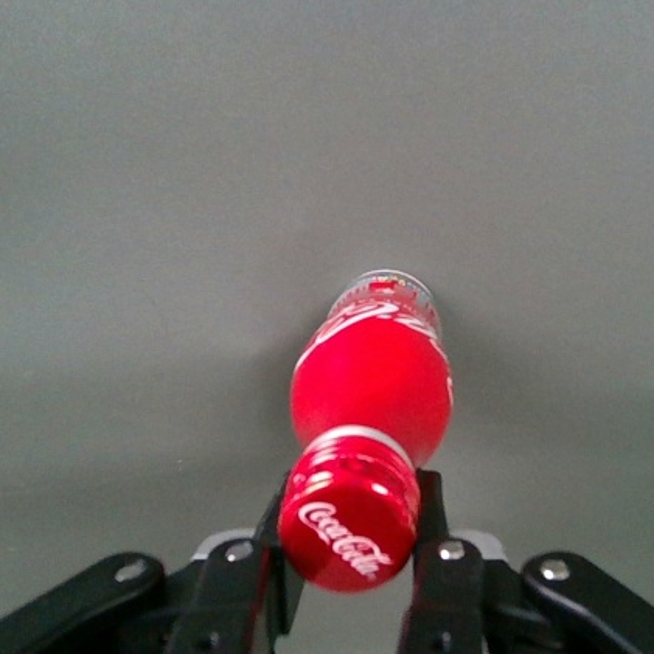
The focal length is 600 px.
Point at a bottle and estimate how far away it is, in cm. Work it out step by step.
Pixel: (372, 387)
Edges: (294, 424), (441, 438)
Span in the image = √((441 - 294)² + (438 - 424)²) = 148 px
Real span ≈ 4.0 cm
Distance = focal length · real span / span in the image = 600 · 4.0 / 148 = 16.2 cm
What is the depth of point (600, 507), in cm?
31.9
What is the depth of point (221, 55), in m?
0.268
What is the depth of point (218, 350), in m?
0.296
